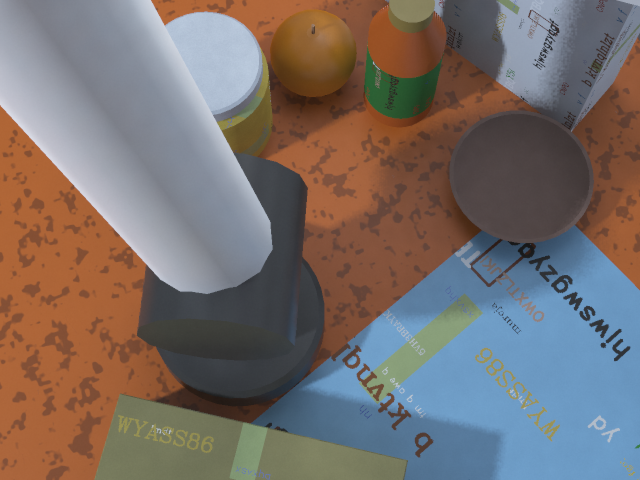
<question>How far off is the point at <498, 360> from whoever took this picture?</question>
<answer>~77.2 centimeters</answer>
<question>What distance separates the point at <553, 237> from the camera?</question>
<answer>~78.0 centimeters</answer>
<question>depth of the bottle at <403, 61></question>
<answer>~74.5 centimeters</answer>
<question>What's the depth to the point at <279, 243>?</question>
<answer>~62.1 centimeters</answer>
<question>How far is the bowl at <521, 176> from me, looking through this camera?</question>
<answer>~81.6 centimeters</answer>
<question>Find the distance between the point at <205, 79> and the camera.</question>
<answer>~73.7 centimeters</answer>
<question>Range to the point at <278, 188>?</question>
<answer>~62.8 centimeters</answer>
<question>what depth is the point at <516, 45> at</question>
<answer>~78.8 centimeters</answer>
